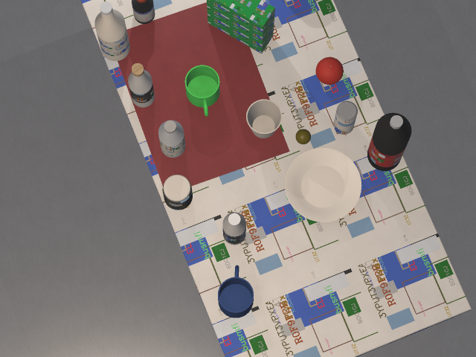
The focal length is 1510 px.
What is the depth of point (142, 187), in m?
4.667
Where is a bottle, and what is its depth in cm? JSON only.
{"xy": [234, 228], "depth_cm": 369.2}
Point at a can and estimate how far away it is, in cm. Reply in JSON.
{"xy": [345, 117], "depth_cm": 377.2}
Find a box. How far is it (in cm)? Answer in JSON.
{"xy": [243, 21], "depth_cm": 379.1}
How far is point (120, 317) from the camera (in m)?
4.570
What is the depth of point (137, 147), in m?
4.698
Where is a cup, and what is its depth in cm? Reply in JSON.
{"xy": [264, 117], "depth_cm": 390.6}
